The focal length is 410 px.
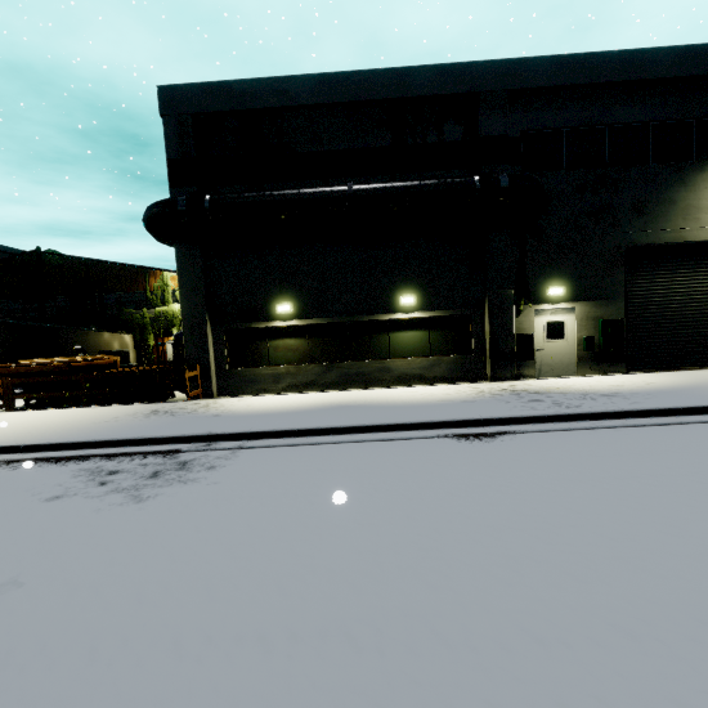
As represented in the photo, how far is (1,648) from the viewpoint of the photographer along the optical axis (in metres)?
3.11

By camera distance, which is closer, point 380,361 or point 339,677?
point 339,677

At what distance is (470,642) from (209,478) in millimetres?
5046

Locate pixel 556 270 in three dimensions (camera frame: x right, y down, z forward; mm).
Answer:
(7263, -2939, 14789)

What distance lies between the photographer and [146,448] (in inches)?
342

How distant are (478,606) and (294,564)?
5.77 feet

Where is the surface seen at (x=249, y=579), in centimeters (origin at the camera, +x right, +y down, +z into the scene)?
(-98, 212, 380)

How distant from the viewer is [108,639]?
3145mm

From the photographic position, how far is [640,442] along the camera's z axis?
7251mm

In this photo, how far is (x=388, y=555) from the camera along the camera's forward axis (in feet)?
13.3

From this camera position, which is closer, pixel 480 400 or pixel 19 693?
pixel 19 693

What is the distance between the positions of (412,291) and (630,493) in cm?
1069

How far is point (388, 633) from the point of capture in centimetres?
299

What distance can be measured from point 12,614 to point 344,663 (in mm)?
3009

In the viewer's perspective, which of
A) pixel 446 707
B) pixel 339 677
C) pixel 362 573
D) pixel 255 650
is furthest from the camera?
pixel 362 573

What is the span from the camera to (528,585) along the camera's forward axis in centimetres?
345

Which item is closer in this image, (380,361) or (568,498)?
(568,498)

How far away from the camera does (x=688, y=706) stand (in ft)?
7.48

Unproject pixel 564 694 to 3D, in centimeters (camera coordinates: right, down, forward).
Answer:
(126, 205, 241)

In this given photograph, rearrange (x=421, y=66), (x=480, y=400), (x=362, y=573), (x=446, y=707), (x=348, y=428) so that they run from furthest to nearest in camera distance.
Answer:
(x=421, y=66) → (x=480, y=400) → (x=348, y=428) → (x=362, y=573) → (x=446, y=707)

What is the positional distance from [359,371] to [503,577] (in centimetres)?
1170

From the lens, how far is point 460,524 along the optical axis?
4.61 meters

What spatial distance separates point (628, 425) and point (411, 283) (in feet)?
28.0
